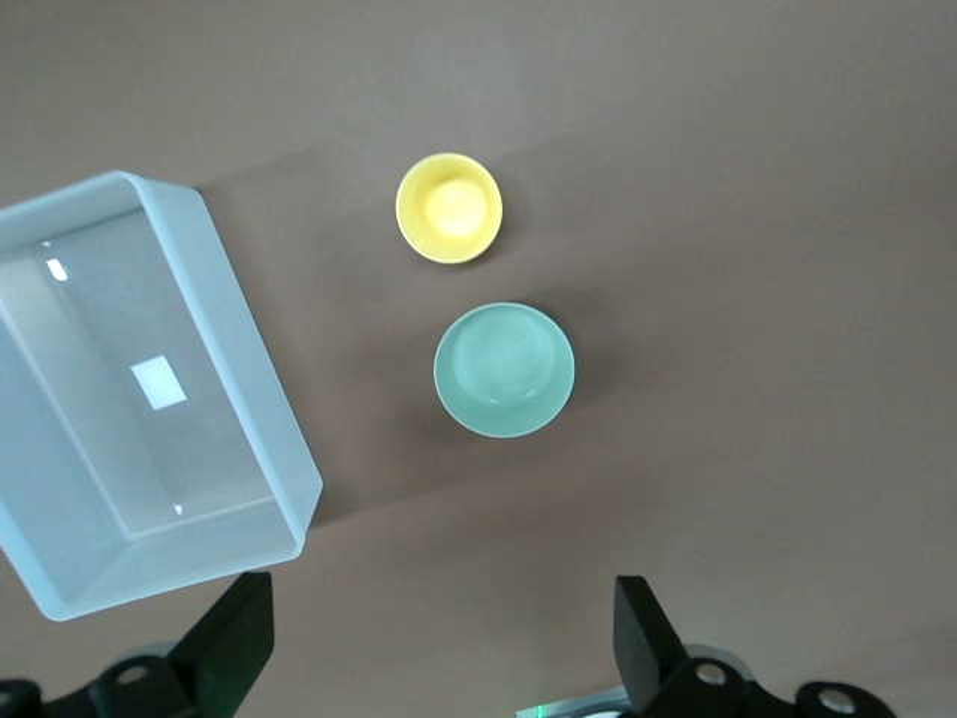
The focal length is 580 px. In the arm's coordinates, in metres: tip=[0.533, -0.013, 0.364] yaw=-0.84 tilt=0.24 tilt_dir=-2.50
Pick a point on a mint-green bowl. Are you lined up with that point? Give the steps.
Mint-green bowl: pixel (503, 358)
Going straight down, the gripper lands at: (479, 308)
Error right in the picture ≈ 0.020 m
Error up in the picture ≈ -0.051 m
Picture right, in the arm's axes = (cos(yaw), sin(yaw)) = (cos(-0.84), sin(-0.84)) = (0.667, -0.745)
Picture up, in the arm's axes = (-sin(yaw), cos(yaw)) = (0.745, 0.667)
Move = error right × picture right + error up × picture up = 0.020 × (0.667, -0.745) + (-0.051) × (0.745, 0.667) = (-0.025, -0.049) m
New position = tip + move = (0.533, -0.013) + (-0.025, -0.049) = (0.508, -0.062) m
Distance to move = √((-0.025)² + (-0.049)²) = 0.055 m
Lined up (within 0.02 m)? 0.055 ≥ 0.02, so no
